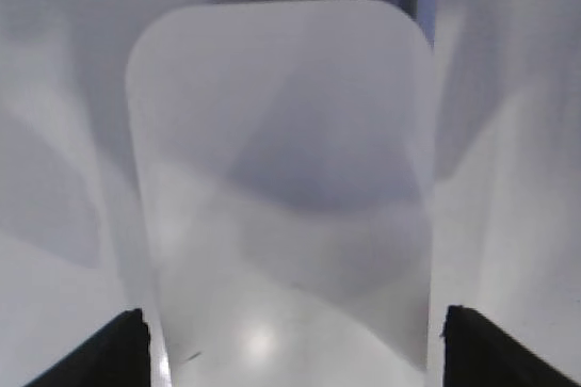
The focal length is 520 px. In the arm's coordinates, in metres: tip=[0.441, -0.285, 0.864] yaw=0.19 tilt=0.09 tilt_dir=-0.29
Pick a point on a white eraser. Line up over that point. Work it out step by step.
White eraser: at (283, 253)
Where the gripper would land: (293, 327)
Gap right in the picture: about -0.002 m
Gap up in the picture: about 0.019 m
Picture right, in the arm's axes = (cos(yaw), sin(yaw)) = (cos(0.19), sin(0.19)) = (0.982, 0.189)
Picture up, in the arm's axes = (-sin(yaw), cos(yaw)) = (-0.189, 0.982)
Move = gap right * picture right + gap up * picture up = -0.002 * (0.982, 0.189) + 0.019 * (-0.189, 0.982) = (-0.006, 0.018) m
New position = tip + move = (0.441, -0.285) + (-0.006, 0.018) = (0.435, -0.267) m
Distance to move = sqrt((-0.006)^2 + 0.018^2) = 0.019 m
Already lined up (within 0.02 m)? 0.019 < 0.02, so yes
